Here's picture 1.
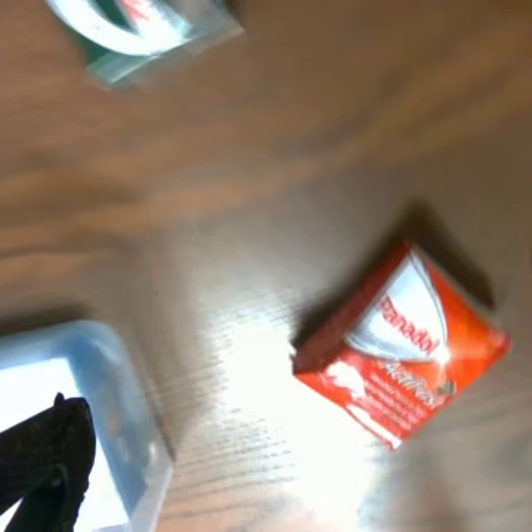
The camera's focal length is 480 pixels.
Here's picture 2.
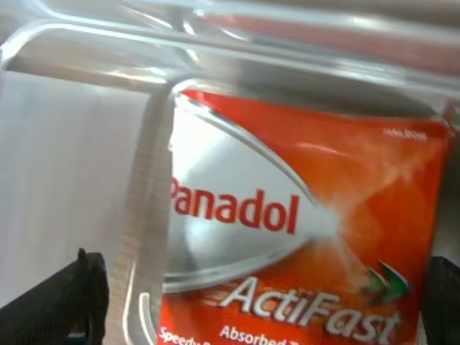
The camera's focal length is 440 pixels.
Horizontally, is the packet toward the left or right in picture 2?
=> Right.
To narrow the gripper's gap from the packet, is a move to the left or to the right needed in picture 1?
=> Right.
